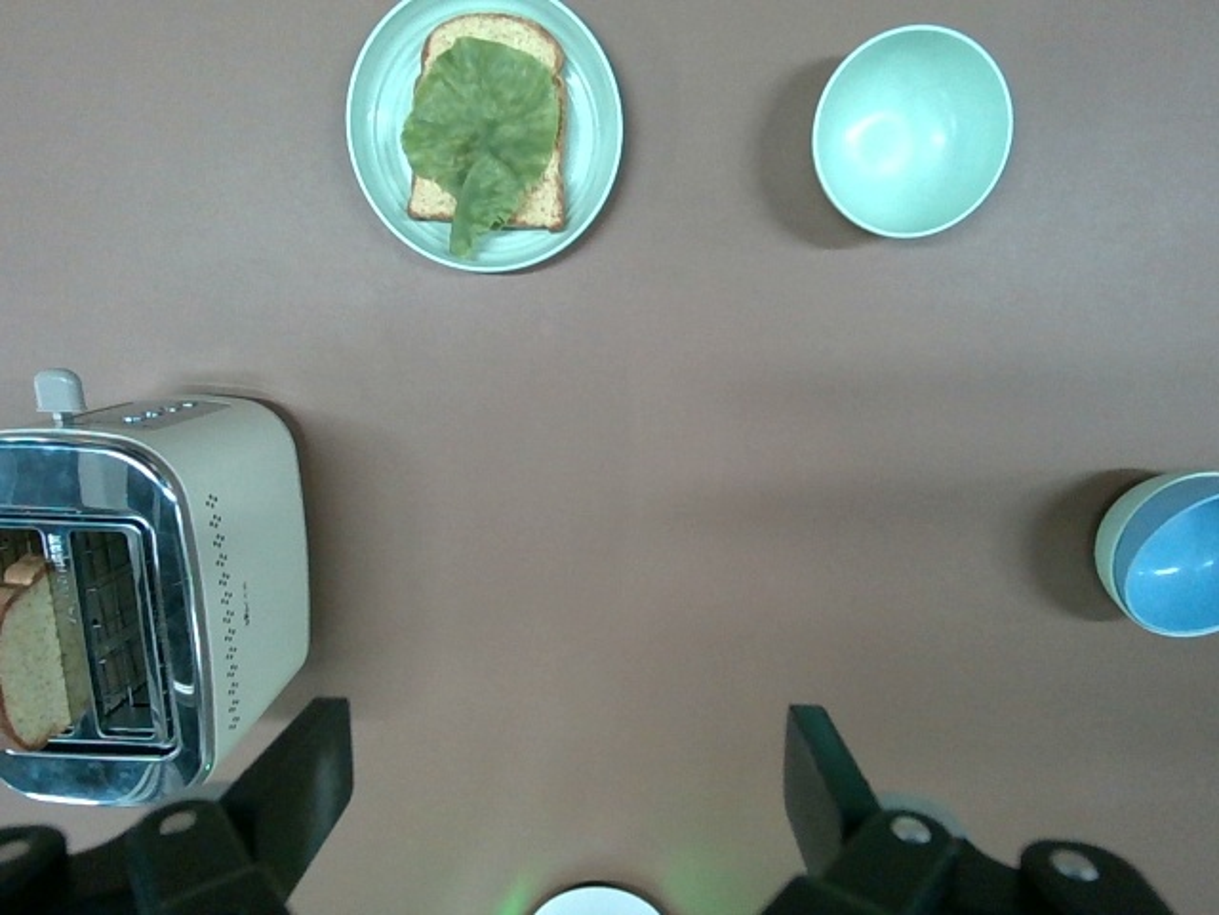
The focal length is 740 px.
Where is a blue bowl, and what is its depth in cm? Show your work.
Position in the image: (1162, 582)
Edges: (1157, 477), (1157, 631)
Apparent span = 631 - 477 = 154 px
Actual span: about 12.1 cm
Distance = focal length * actual span / apparent span = 740 * 12.1 / 154 = 58.1 cm
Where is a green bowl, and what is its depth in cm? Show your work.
Position in the image: (911, 124)
Edges: (843, 61), (982, 200)
Apparent span = sqrt((982 - 843)^2 + (200 - 61)^2) = 197 px
Actual span: about 13.5 cm
Distance = focal length * actual span / apparent span = 740 * 13.5 / 197 = 50.7 cm
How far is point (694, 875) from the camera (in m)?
0.697
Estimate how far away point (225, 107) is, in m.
0.550
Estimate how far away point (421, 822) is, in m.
0.688
